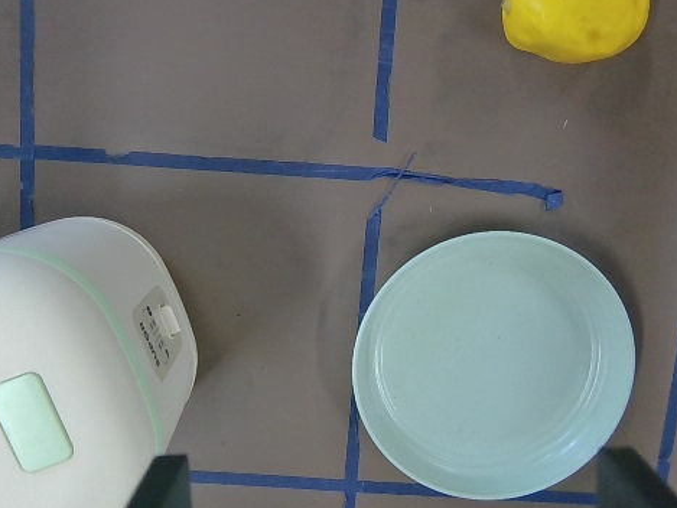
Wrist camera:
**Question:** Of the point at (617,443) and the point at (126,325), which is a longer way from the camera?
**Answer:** point at (617,443)

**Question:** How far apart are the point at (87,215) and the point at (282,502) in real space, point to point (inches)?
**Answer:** 10.2

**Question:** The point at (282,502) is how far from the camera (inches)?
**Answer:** 20.4

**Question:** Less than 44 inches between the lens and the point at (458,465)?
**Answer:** yes

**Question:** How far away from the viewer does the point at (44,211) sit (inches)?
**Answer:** 18.5

